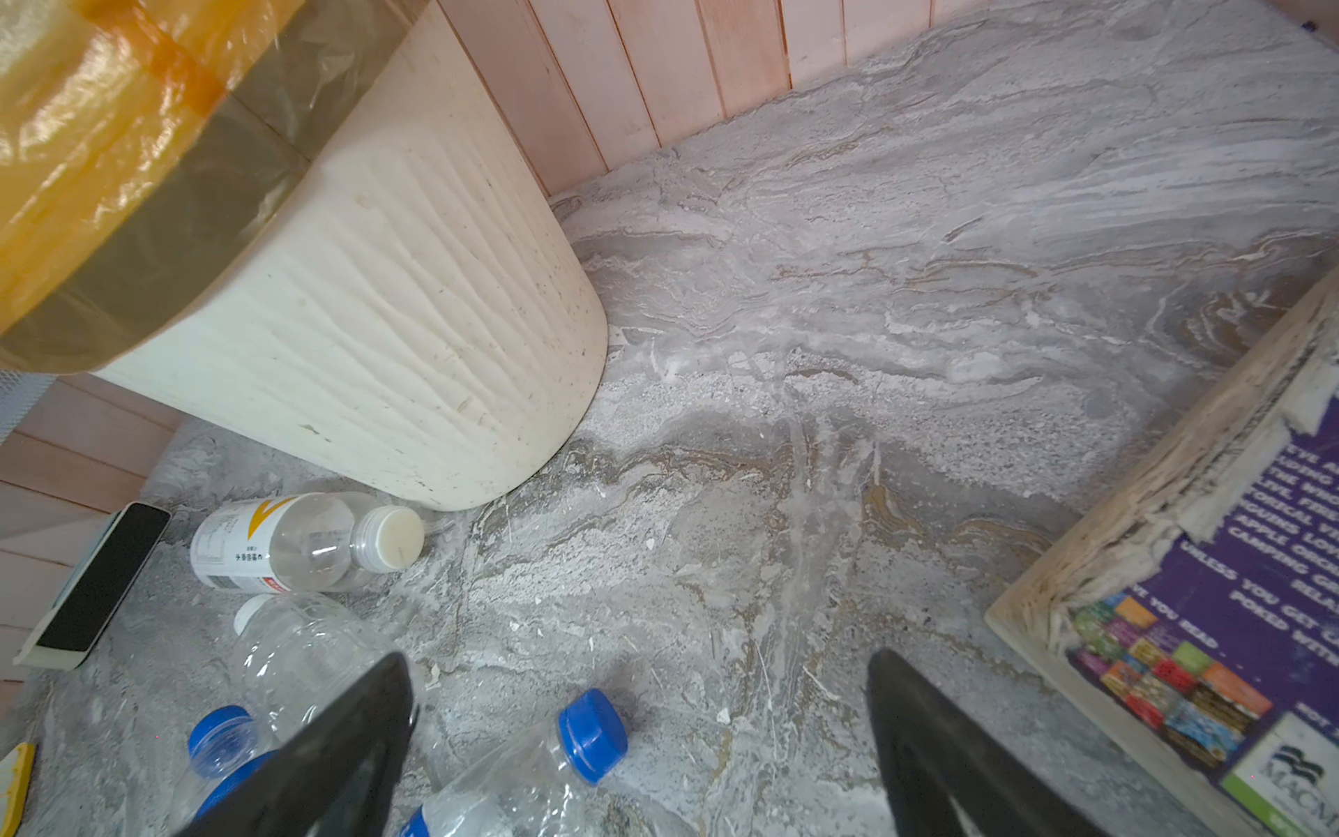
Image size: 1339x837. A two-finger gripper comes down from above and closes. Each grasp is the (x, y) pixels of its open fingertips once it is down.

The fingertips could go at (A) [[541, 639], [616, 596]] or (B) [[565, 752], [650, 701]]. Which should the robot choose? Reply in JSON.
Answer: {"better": "B", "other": "misses"}

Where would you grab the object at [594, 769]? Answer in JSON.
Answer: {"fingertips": [[561, 763], [659, 706]]}

